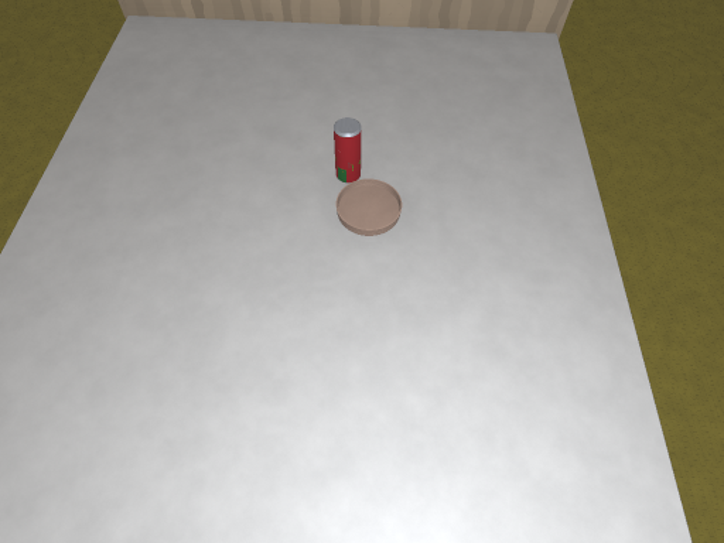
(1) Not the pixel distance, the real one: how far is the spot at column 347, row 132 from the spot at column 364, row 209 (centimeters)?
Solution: 15.6 centimeters.
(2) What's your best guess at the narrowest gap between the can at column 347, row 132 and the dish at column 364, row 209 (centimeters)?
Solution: 1.3 centimeters.
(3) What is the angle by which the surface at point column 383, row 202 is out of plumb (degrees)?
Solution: 90 deg.
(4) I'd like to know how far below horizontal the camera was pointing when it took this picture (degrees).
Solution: 58 deg.
